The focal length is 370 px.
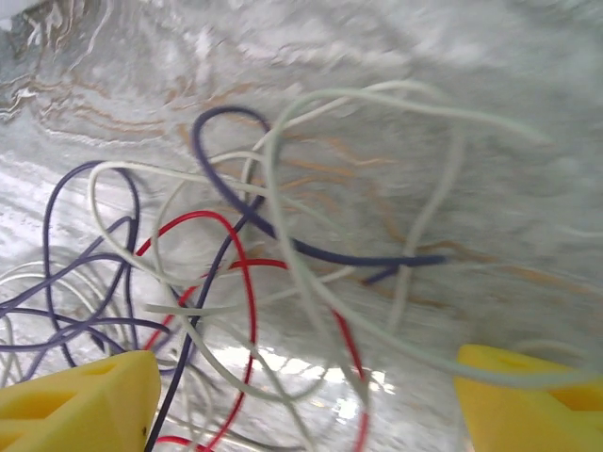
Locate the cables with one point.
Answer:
[325,255]

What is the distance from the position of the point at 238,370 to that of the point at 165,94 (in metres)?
0.096

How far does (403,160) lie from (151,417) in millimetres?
92

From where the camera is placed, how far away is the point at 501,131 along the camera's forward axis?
91mm

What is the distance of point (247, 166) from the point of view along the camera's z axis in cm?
11.6

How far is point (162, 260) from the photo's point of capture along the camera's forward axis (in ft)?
0.426

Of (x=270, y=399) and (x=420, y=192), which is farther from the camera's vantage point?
(x=270, y=399)

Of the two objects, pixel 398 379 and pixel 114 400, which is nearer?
pixel 114 400

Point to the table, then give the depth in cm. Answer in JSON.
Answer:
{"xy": [396, 72], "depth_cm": 9.8}

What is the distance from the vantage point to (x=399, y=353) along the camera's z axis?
10.4 cm

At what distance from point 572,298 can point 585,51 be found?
5.8 cm

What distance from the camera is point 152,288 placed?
0.435 feet

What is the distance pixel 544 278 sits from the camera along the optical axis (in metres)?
0.090

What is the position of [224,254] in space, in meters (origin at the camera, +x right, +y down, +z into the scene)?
(-0.026, 0.009, 0.121)

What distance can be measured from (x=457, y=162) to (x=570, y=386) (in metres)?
0.055

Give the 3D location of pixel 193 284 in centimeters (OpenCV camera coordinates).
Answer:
(-3.7, 2.0, 12.6)

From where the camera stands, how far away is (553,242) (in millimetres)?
89

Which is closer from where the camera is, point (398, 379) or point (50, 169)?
point (398, 379)

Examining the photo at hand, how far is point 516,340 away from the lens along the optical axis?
0.307 ft
